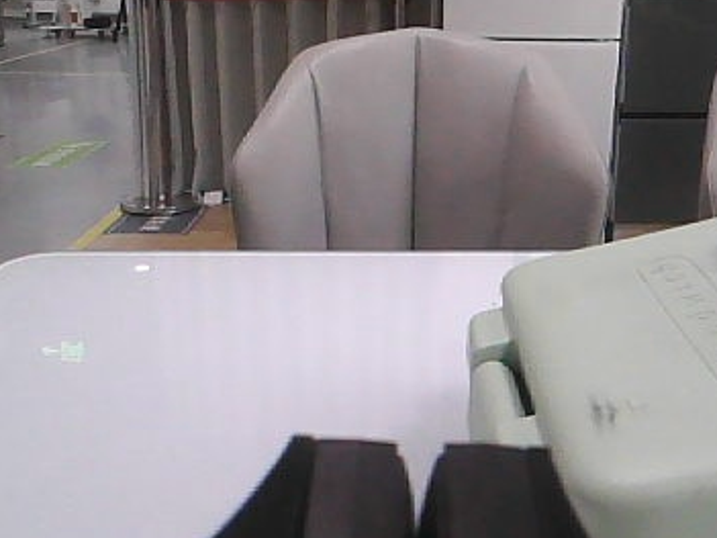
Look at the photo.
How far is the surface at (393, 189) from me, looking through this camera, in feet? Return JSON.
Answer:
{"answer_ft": 4.6}
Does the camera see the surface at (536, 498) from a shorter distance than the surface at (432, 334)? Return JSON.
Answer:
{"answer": true}
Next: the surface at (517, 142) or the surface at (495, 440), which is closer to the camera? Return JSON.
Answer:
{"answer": "surface at (495, 440)"}
